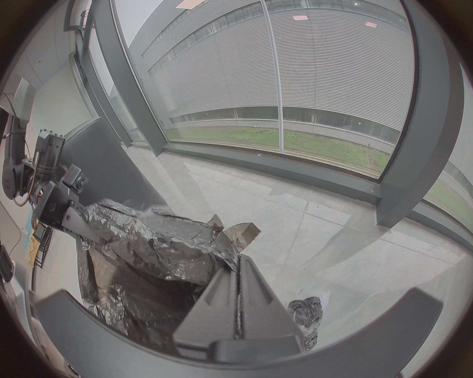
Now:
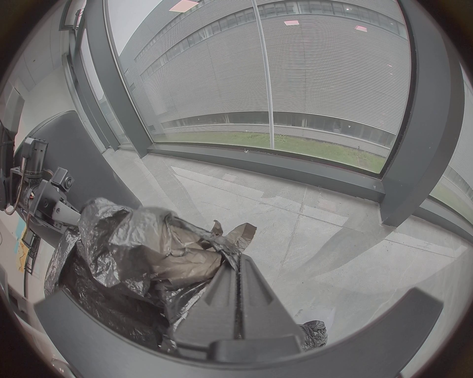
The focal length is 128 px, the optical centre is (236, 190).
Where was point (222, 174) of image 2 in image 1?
[235, 174]
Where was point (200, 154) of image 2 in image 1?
[214, 155]
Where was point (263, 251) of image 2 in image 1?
[272, 243]
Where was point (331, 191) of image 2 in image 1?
[333, 193]
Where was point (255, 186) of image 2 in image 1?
[265, 186]
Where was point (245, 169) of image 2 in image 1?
[256, 170]
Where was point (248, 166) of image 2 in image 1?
[259, 168]
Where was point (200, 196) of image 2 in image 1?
[216, 195]
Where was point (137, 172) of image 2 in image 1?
[153, 170]
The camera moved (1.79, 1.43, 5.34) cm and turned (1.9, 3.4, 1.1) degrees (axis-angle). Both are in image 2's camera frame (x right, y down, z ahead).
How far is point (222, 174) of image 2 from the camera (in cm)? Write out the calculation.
In image 1: (235, 174)
Lens distortion: small
Without the rotation = (235, 174) rotated by (-1.9, -3.4, -1.1) degrees = (227, 178)
Disparity in x = 227 − 222 = 5 px, too small to triangulate
Depth ≈ 51.2 cm
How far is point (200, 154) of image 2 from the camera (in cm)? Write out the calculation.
In image 1: (214, 155)
Lens distortion: small
Without the rotation = (214, 155) rotated by (-1.9, -3.4, -1.1) degrees = (206, 160)
Disparity in x = 206 − 200 = 6 px, too small to triangulate
Depth ≈ 58.3 cm
